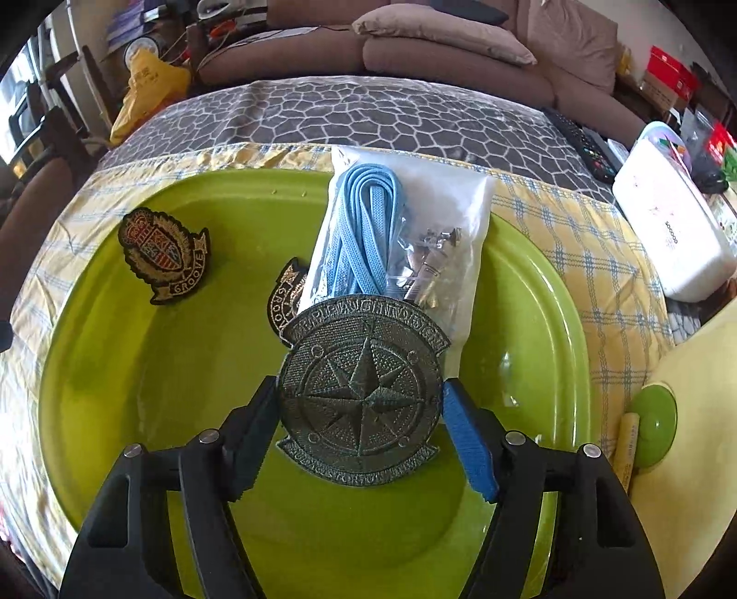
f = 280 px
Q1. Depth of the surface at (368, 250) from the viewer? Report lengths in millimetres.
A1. ~124 mm

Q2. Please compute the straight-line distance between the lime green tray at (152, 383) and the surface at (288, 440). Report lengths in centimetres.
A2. ~10.2 cm

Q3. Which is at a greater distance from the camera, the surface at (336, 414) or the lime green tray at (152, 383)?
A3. the lime green tray at (152, 383)

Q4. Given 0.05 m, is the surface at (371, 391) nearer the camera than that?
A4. no

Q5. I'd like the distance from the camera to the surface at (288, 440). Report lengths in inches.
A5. ~4.1 in

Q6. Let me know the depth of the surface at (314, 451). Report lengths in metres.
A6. ~0.103 m

